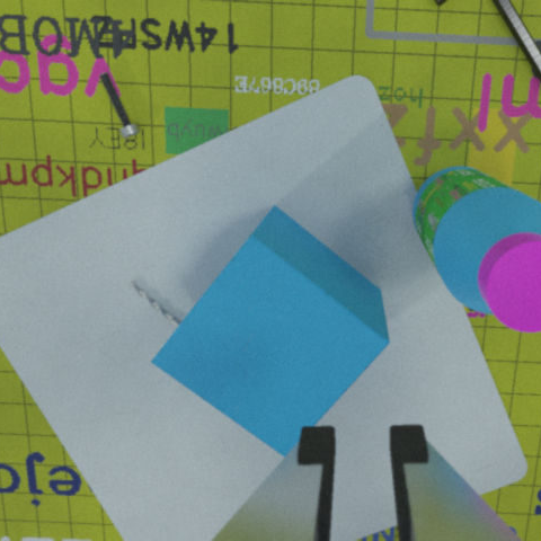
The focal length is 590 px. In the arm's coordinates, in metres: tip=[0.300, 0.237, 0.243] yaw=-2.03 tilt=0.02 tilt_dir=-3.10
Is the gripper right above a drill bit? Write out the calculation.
Drill bit: at (156, 304)
Going straight down, the gripper lands at: (355, 255)
Error right in the picture ≈ -0.111 m
Error up in the picture ≈ -0.025 m
Picture right, in the arm's axes = (cos(yaw), sin(yaw)) = (cos(-2.03), sin(-2.03)) = (-0.443, -0.896)
Picture up, in the arm's axes = (-sin(yaw), cos(yaw)) = (0.896, -0.443)
Move = error right × picture right + error up × picture up = -0.111 × (-0.443, -0.896) + (-0.025) × (0.896, -0.443) = (0.027, 0.111) m
New position = tip + move = (0.300, 0.237) + (0.027, 0.111) = (0.327, 0.348) m
Distance to move = √(0.027² + 0.111²) = 0.114 m
Lined up (within 0.02 m)? 0.114 ≥ 0.02, so no
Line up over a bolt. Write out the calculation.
Bolt: at (118, 107)
Going straight down, the gripper lands at: (355, 255)
Error right in the picture ≈ -0.118 m
Error up in the picture ≈ 0.081 m
Picture right, in the arm's axes = (cos(yaw), sin(yaw)) = (cos(-2.03), sin(-2.03)) = (-0.443, -0.896)
Picture up, in the arm's axes = (-sin(yaw), cos(yaw)) = (0.896, -0.443)
Move = error right × picture right + error up × picture up = -0.118 × (-0.443, -0.896) + 0.081 × (0.896, -0.443) = (0.125, 0.070) m
New position = tip + move = (0.300, 0.237) + (0.125, 0.070) = (0.425, 0.307) m
Distance to move = √(0.125² + 0.070²) = 0.143 m
Lined up before the move (within 0.02 m)? 0.143 ≥ 0.02, so no
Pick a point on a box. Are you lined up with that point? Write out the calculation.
Box: at (278, 334)
Going straight down, the gripper lands at: (355, 255)
Error right in the picture ≈ -0.034 m
Error up in the picture ≈ -0.015 m
Picture right, in the arm's axes = (cos(yaw), sin(yaw)) = (cos(-2.03), sin(-2.03)) = (-0.443, -0.896)
Picture up, in the arm's axes = (-sin(yaw), cos(yaw)) = (0.896, -0.443)
Move = error right × picture right + error up × picture up = -0.034 × (-0.443, -0.896) + (-0.015) × (0.896, -0.443) = (0.002, 0.037) m
New position = tip + move = (0.300, 0.237) + (0.002, 0.037) = (0.302, 0.274) m
Distance to move = √(0.002² + 0.037²) = 0.037 m
Lined up (within 0.02 m)? 0.037 ≥ 0.02, so no
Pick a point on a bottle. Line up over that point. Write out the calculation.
Bottle: at (497, 249)
Going straight down, the gripper lands at: (355, 255)
Error right in the picture ≈ 0.044 m
Error up in the picture ≈ 0.034 m
Picture right, in the arm's axes = (cos(yaw), sin(yaw)) = (cos(-2.03), sin(-2.03)) = (-0.443, -0.896)
Picture up, in the arm's axes = (-sin(yaw), cos(yaw)) = (0.896, -0.443)
Move = error right × picture right + error up × picture up = 0.044 × (-0.443, -0.896) + 0.034 × (0.896, -0.443) = (0.011, -0.054) m
New position = tip + move = (0.300, 0.237) + (0.011, -0.054) = (0.311, 0.183) m
Distance to move = √(0.011² + (-0.054)²) = 0.055 m
Lined up before the move (within 0.02 m)? 0.055 ≥ 0.02, so no
